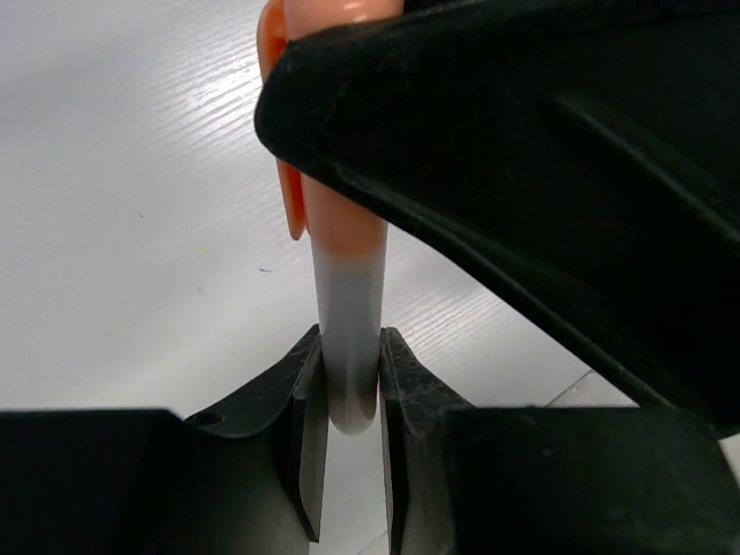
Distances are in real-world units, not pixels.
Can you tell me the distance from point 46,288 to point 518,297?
24.0 cm

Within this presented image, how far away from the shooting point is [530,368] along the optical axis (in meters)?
0.310

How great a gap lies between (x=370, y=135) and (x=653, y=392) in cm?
5.9

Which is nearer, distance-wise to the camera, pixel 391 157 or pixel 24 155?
pixel 391 157

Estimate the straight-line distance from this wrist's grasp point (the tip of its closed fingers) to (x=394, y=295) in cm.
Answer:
13.0

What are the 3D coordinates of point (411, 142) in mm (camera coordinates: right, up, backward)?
(5, 19, -60)

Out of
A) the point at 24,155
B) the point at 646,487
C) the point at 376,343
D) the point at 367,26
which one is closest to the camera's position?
the point at 646,487

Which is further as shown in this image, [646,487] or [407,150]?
[407,150]

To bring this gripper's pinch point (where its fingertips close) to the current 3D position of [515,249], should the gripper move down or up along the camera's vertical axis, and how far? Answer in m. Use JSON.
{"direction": "up", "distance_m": 0.021}

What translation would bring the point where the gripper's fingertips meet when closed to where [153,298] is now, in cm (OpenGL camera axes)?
(-11.0, 0.8, -8.8)

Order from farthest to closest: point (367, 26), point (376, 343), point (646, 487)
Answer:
1. point (376, 343)
2. point (367, 26)
3. point (646, 487)

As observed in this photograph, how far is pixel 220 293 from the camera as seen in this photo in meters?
0.248

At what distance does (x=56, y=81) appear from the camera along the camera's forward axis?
219 mm

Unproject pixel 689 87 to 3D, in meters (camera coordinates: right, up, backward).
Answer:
(0.036, 0.023, -0.051)

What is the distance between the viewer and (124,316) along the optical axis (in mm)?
234

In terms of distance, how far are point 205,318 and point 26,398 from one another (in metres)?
0.092

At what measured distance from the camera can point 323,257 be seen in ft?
0.319

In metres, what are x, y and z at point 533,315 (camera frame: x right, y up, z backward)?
(0.025, -0.005, -0.071)

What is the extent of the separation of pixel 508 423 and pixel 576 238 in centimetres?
4.0

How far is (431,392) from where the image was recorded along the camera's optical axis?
0.292 feet

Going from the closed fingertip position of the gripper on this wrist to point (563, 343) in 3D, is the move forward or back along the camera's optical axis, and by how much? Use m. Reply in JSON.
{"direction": "back", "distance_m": 0.077}

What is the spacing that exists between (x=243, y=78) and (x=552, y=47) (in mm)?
230

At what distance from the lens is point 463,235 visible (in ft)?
0.219

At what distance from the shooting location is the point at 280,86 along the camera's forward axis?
0.060 meters

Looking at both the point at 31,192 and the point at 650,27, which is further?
the point at 31,192

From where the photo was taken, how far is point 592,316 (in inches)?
2.76

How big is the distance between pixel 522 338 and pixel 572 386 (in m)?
0.057
